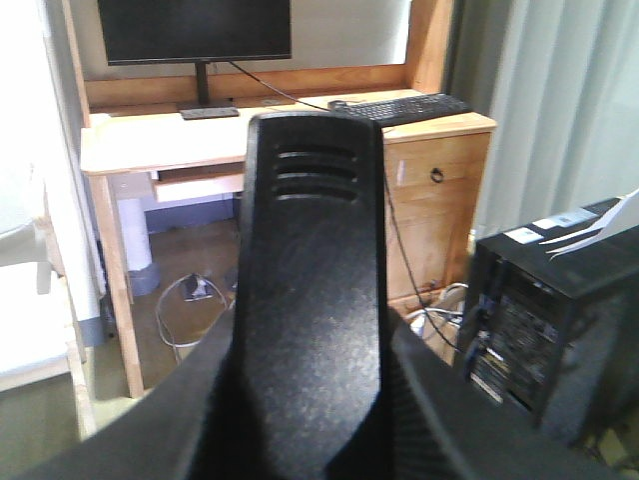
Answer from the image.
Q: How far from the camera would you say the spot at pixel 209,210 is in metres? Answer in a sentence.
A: The spot at pixel 209,210 lies at roughly 2.32 meters from the camera.
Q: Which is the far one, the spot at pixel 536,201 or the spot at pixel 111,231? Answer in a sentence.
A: Comparing the spot at pixel 111,231 and the spot at pixel 536,201, the more distant object is the spot at pixel 536,201.
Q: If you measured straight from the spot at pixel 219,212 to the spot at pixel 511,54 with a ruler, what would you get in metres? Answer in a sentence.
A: The 3D distance between the spot at pixel 219,212 and the spot at pixel 511,54 comes to 1.41 meters.
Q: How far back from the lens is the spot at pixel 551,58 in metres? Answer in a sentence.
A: By my estimate, the spot at pixel 551,58 is 1.73 meters from the camera.
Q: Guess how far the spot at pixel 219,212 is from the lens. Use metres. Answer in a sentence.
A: From the viewpoint of this photo, the spot at pixel 219,212 is 2.35 meters away.
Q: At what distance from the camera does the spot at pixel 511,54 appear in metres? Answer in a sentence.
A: From where the picture was taken, the spot at pixel 511,54 is about 1.88 meters away.
